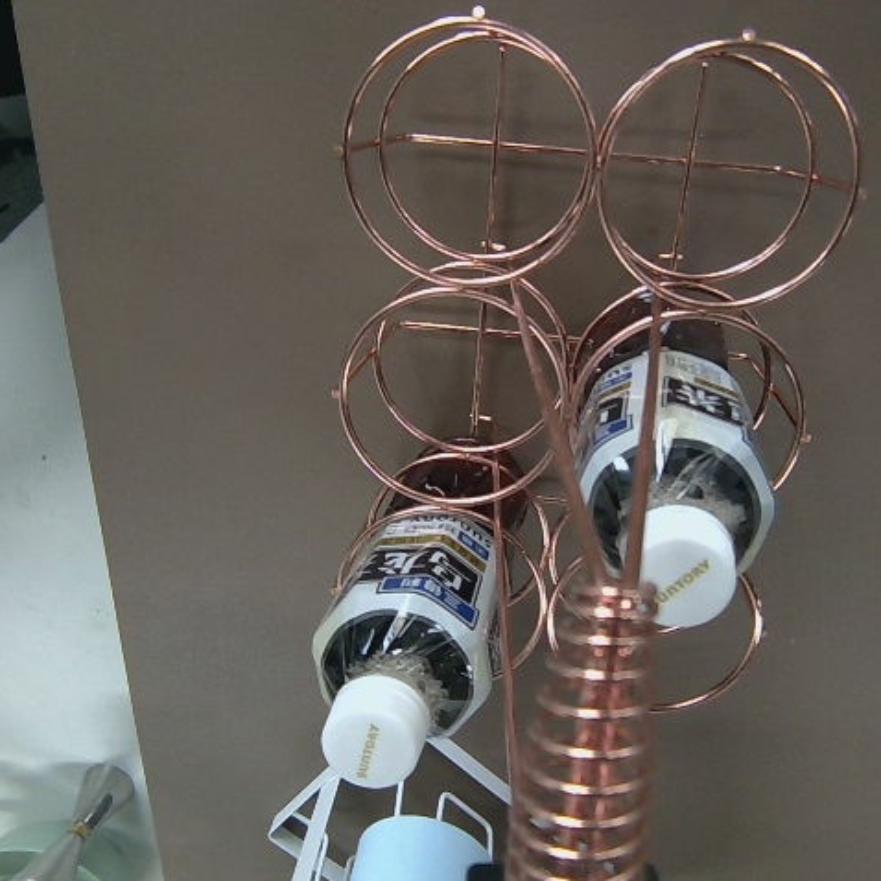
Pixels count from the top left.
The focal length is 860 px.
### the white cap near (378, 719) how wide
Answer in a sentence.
Edge to edge, the white cap near (378, 719) spans 1.3 inches.

